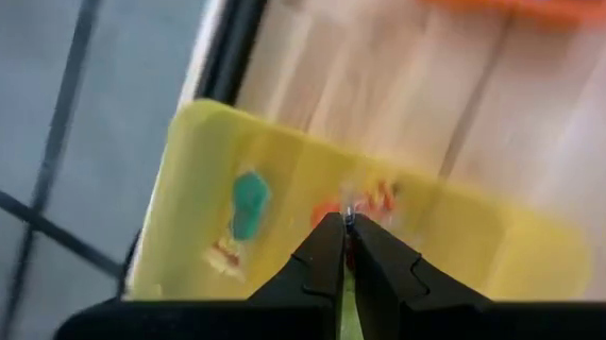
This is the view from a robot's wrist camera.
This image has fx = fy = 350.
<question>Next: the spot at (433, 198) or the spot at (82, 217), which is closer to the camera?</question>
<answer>the spot at (433, 198)</answer>
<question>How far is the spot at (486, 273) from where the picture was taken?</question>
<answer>7.5 inches</answer>
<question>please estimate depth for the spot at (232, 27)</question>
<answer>8.2 inches</answer>
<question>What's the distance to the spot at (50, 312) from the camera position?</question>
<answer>56.6 inches</answer>
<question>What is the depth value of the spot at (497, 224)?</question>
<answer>7.4 inches</answer>
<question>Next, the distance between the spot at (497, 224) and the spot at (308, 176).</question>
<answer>4.4 inches</answer>
